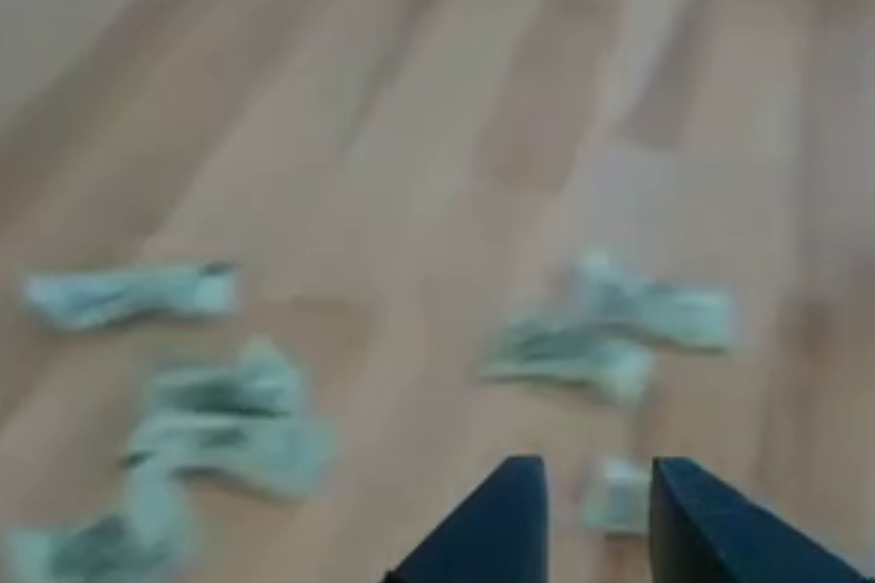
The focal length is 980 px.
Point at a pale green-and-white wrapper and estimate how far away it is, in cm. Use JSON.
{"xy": [82, 302], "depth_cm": 31.0}
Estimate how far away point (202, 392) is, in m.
0.293
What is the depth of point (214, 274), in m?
0.331
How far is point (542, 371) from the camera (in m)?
0.327
